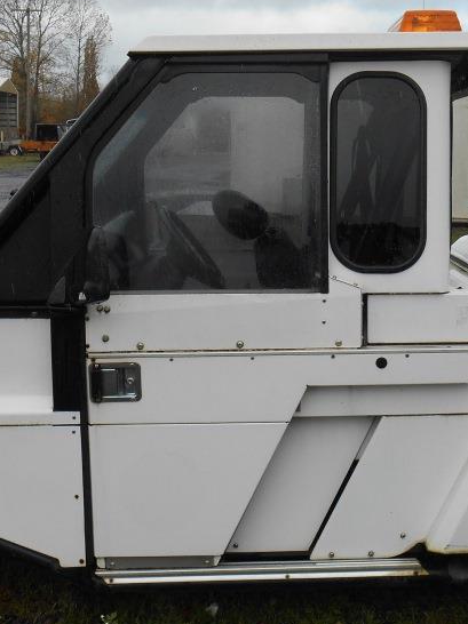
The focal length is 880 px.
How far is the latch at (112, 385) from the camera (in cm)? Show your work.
Opposite edges: (89, 382), (141, 382)
Real span ~ 15.1 cm
Apparent span = 141 - 89 = 52 px
Depth = focal length * real span / apparent span = 880 * 15.1 / 52 = 255.5 cm
